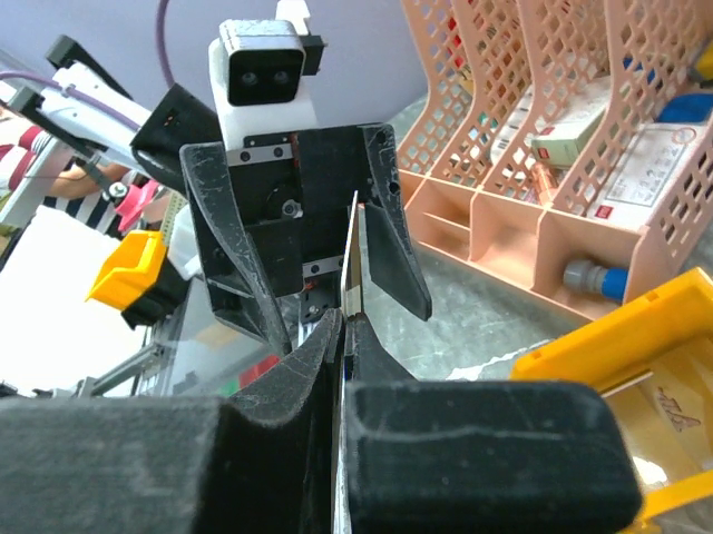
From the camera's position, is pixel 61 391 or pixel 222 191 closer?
pixel 222 191

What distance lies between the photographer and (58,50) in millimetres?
433

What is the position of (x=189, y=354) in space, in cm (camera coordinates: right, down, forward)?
(-34.9, 18.1, 87.1)

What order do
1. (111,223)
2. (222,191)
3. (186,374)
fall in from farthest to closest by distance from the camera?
1. (111,223)
2. (186,374)
3. (222,191)

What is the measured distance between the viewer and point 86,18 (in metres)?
0.664

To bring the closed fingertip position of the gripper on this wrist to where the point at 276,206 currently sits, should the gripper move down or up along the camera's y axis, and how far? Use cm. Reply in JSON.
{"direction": "up", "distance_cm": 5.0}

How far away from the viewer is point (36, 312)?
2.029 meters

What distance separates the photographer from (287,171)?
9.97 inches

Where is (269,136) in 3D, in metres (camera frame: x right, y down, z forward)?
(-0.055, -0.073, 0.252)

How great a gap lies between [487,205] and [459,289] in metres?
0.109

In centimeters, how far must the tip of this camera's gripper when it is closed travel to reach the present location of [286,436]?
10.4

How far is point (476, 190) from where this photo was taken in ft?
1.442

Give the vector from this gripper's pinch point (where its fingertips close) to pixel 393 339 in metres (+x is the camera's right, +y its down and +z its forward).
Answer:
(0.038, 0.076, 0.385)

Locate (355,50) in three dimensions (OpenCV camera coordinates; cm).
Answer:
(-1.5, -35.8, 73.0)

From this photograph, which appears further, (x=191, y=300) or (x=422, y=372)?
(x=191, y=300)

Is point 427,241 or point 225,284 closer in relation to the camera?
point 225,284

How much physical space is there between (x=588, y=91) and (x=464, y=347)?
0.984 feet

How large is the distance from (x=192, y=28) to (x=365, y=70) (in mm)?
285

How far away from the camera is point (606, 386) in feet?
1.140

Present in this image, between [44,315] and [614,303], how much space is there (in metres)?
2.393

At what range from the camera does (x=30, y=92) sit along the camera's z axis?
1.376ft

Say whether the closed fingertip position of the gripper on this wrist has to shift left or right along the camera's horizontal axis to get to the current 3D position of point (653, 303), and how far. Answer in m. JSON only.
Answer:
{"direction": "right", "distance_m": 0.200}

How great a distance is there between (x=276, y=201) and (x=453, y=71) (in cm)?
42.2

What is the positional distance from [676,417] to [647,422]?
19mm

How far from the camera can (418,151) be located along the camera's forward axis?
22.80 inches

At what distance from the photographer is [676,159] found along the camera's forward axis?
37.2cm

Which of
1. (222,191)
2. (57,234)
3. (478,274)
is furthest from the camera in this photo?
(57,234)
